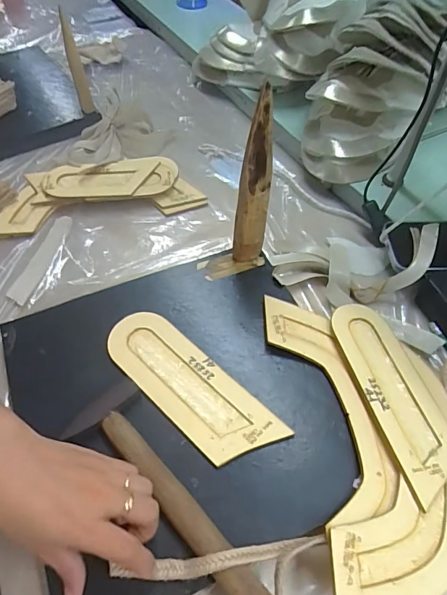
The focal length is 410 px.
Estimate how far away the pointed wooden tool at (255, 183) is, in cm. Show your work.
Opposite edges: (268, 81), (245, 262)
Real span parallel to the image plane ≈ 19.1 cm
Span in the image = √((268 − 245)² + (262 − 81)²) = 182 px
Distance from the camera = focal length × real span / span in the image = 410 × 19.1 / 182 = 43.0 cm
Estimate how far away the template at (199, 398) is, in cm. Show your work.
Opposite edges: (116, 324), (257, 448)
Real span parallel to the image plane ≈ 18.4 cm
Span in the image = √((257 − 116)² + (448 − 324)²) = 188 px
Distance from the camera = focal length × real span / span in the image = 410 × 18.4 / 188 = 40.1 cm
